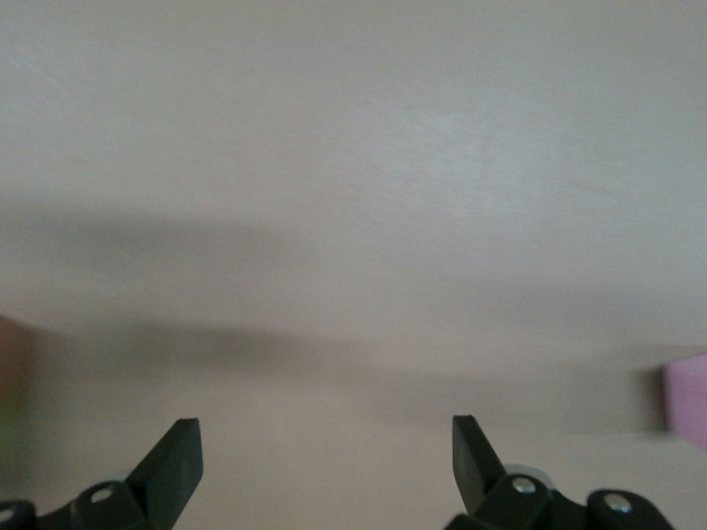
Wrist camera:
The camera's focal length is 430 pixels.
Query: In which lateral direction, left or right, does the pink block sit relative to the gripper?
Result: Right
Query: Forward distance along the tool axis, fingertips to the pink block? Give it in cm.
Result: Roughly 15.0 cm
